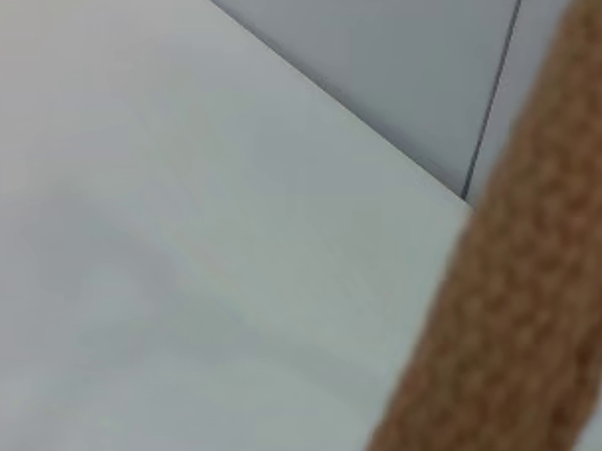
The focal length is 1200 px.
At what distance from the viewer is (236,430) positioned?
14.72 inches

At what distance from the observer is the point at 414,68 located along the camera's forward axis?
52.8 cm

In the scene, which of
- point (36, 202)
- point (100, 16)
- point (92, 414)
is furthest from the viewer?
point (100, 16)

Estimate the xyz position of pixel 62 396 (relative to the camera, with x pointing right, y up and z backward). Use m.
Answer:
(-0.076, -0.054, -0.377)

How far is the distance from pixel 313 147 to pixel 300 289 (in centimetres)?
10.7

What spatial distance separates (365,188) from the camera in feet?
1.67

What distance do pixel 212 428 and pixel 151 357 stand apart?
3.9 centimetres

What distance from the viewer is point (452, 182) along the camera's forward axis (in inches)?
20.84

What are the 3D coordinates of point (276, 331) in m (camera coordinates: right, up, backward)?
(-0.009, -0.037, -0.420)

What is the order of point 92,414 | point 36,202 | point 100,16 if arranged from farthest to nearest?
point 100,16
point 36,202
point 92,414

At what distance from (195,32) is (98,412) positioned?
28.9cm

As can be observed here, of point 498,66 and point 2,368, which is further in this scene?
point 498,66

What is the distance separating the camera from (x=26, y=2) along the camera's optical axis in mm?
622

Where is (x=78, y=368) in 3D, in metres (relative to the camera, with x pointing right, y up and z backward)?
(-0.073, -0.047, -0.389)

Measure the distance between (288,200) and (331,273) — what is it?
0.05 m

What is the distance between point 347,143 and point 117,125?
0.10 m

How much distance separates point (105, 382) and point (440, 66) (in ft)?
0.70

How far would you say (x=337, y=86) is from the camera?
0.58 metres

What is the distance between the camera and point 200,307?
1.396 feet

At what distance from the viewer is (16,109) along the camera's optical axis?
1.736 feet

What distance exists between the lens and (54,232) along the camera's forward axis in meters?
0.45

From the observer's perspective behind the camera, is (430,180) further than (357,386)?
Yes
